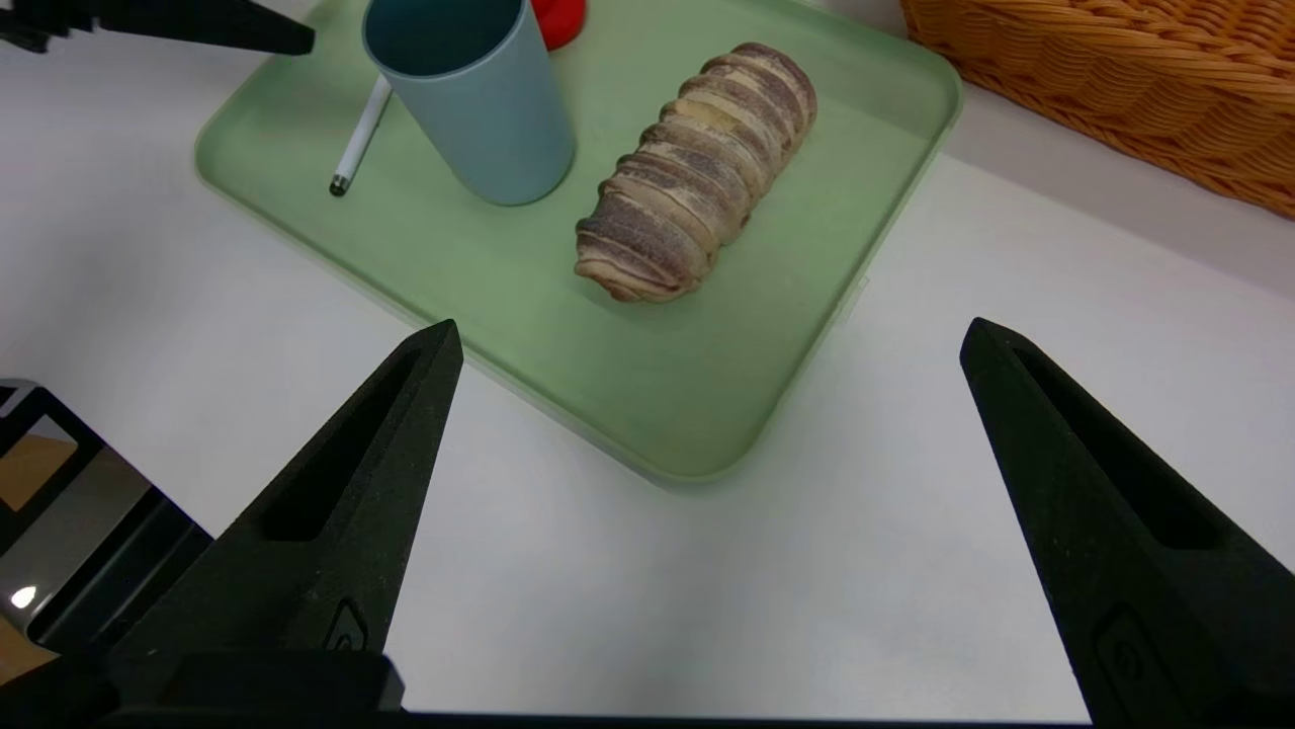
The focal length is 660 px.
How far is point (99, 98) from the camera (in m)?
0.432
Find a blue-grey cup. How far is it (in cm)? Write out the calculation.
Position in the image: (456, 36)
Edges: (411, 113), (550, 68)
Size in the image = √((550 - 411)² + (113 - 68)²) = 146 px
True size ≈ 6.5 cm
Distance from the camera = focal length · true size / size in the image = 660 · 6.5 / 146 = 29.4 cm
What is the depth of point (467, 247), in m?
0.355
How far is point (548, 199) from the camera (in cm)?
35.8
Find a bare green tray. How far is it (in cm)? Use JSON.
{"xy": [668, 378], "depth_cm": 31.7}
